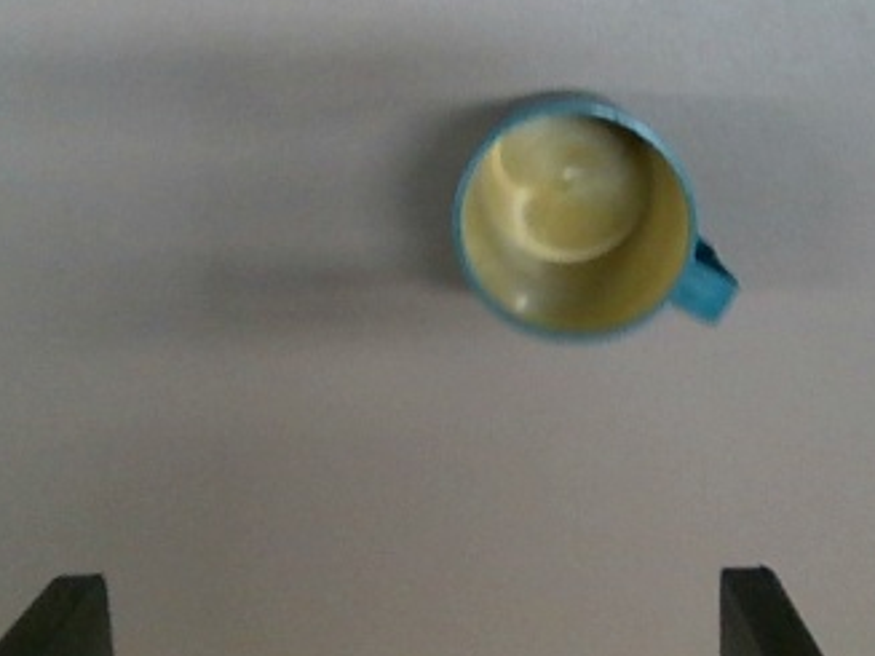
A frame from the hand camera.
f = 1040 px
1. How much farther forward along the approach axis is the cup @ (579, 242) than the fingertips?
Approximately 29 centimetres.
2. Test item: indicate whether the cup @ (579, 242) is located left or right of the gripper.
It's right for the cup @ (579, 242).
